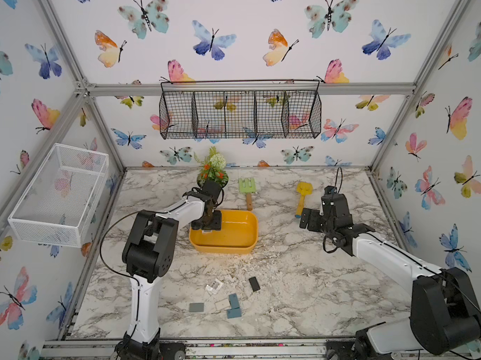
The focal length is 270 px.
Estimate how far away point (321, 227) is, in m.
0.787
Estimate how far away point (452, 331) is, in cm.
43.3
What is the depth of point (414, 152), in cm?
100.1
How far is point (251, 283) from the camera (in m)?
0.890
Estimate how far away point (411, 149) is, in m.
1.021
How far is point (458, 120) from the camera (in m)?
0.796
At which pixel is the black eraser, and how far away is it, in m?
(253, 280), 0.897 m
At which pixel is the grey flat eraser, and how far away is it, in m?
(193, 307), 0.848 m
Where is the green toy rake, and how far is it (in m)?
(247, 185), 1.171 m
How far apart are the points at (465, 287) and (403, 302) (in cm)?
47.9
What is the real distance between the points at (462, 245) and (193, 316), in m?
0.834
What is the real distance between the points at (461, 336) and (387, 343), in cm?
19.4
